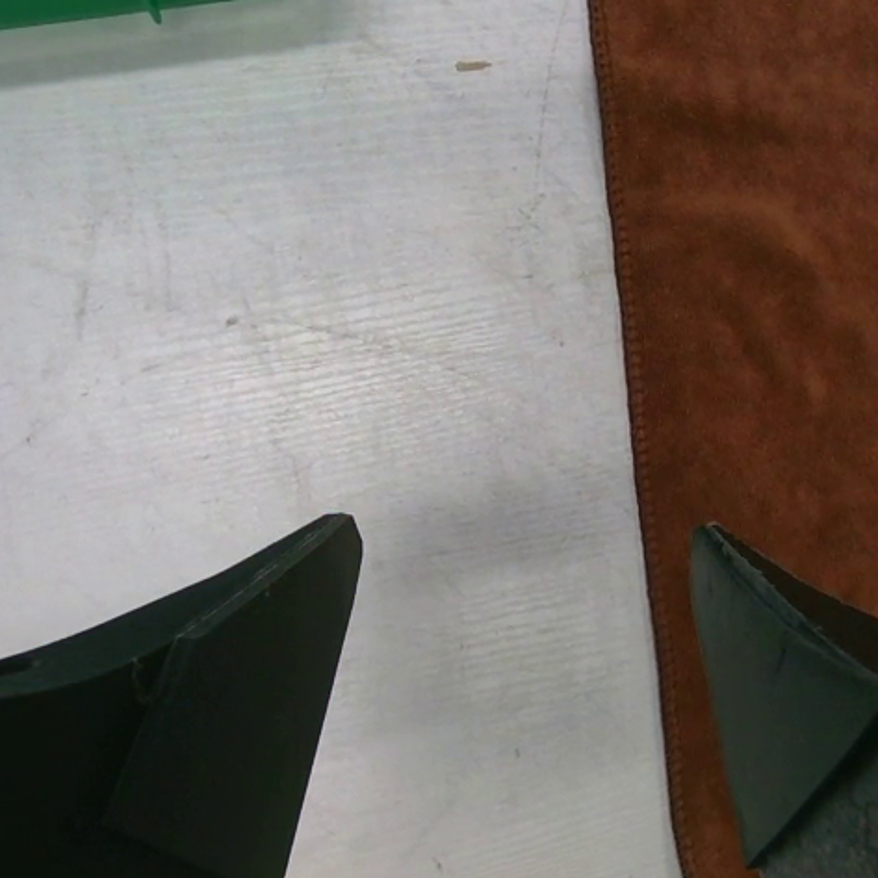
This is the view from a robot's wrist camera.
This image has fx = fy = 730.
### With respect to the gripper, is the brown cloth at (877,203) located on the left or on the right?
right

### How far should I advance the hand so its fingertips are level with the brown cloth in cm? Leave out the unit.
17.0

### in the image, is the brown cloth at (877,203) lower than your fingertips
no

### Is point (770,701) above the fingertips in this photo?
no

